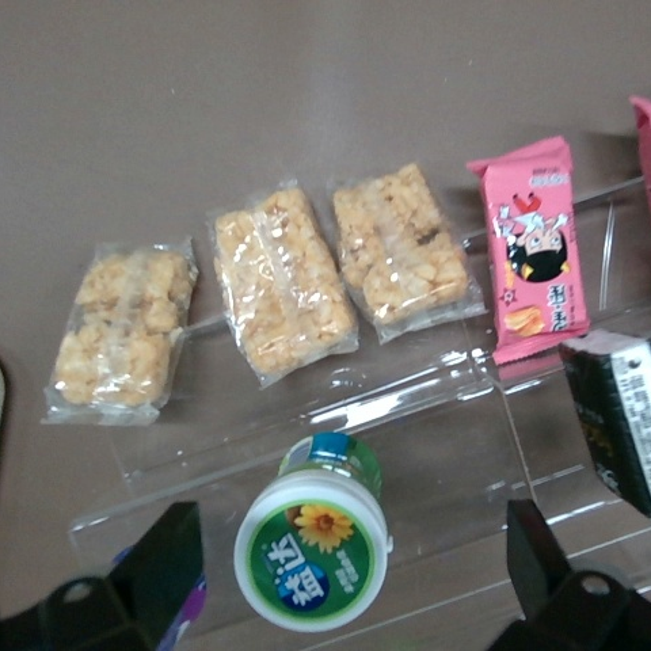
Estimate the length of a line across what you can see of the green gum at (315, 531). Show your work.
Real size ≈ 5.4 cm
Edge pixels: (261, 493), (385, 581)
Size in pixels = √((385 − 261)² + (581 − 493)²) = 152 px
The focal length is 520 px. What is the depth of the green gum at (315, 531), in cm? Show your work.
Distance = focal length × real size / size in pixels = 520 × 5.4 / 152 = 18.5 cm
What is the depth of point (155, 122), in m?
0.344
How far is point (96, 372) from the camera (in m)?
0.293
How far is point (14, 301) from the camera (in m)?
0.345
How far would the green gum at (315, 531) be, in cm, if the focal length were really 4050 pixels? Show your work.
Distance = focal length × real size / size in pixels = 4050 × 5.4 / 152 = 143.9 cm
